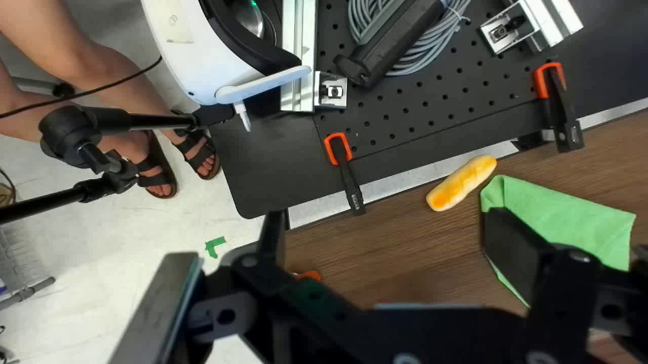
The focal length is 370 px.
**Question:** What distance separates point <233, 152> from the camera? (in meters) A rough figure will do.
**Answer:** 0.52

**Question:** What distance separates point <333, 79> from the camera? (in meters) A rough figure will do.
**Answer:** 0.49

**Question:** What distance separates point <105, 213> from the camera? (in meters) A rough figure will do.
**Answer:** 1.35

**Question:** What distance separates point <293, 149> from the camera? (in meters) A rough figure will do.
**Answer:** 0.52

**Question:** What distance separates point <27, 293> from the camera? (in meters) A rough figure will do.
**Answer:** 1.34

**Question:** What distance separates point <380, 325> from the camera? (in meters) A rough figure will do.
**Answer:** 0.08

